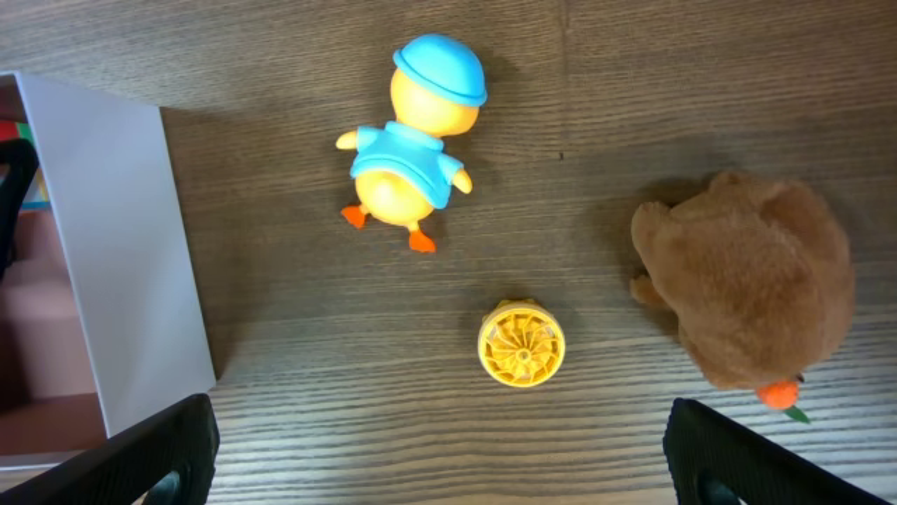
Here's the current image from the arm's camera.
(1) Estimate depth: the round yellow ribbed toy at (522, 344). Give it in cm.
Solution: 26.7 cm from the camera.
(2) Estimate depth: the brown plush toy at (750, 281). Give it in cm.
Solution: 19.8 cm from the camera.
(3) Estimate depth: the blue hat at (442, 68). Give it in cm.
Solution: 23.0 cm from the camera.
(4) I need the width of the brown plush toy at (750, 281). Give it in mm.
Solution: Probably around 95 mm.
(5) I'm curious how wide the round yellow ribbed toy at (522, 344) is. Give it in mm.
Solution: Approximately 51 mm.
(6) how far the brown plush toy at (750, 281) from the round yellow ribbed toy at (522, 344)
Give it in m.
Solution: Around 0.120 m, point to point.
